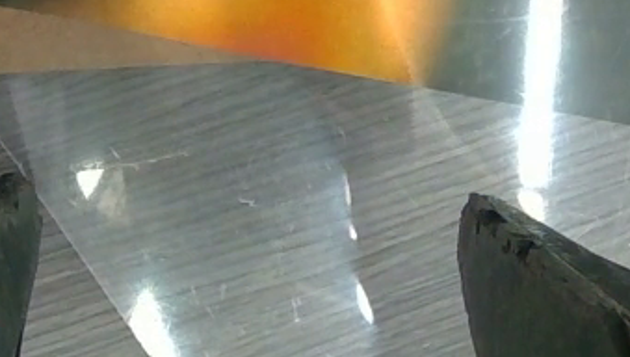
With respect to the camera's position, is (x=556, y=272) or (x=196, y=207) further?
(x=196, y=207)

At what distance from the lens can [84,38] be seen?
0.133 metres

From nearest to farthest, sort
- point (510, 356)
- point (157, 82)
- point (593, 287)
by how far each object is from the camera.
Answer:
point (593, 287) < point (510, 356) < point (157, 82)

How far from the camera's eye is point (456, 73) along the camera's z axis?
0.159 m

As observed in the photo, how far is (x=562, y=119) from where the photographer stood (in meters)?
0.176

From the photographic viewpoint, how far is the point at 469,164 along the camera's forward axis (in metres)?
0.177

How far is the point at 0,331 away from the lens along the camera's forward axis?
5.00 inches

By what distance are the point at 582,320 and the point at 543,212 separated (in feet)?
0.326

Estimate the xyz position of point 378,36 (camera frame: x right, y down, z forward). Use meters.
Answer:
(0.011, -0.027, 0.148)

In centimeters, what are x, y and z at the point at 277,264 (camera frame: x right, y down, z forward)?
(-0.9, 1.8, 17.8)

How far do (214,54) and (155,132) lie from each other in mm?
20

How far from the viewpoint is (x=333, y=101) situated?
0.515 ft

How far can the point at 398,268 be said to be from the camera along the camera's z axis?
0.189m

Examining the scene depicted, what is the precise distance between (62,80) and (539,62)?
0.306ft

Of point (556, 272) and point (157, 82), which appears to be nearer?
point (556, 272)

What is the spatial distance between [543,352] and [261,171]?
0.071 meters

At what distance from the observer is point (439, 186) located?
7.03 inches

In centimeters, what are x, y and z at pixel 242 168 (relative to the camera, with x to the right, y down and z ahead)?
(-1.5, -0.2, 16.0)

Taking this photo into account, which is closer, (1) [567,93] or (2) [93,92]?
(2) [93,92]

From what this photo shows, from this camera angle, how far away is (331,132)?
0.162 metres

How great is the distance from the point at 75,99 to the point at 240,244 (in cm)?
5.0

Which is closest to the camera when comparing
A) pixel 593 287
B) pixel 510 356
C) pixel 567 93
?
pixel 593 287

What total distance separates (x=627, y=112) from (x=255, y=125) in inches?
3.28
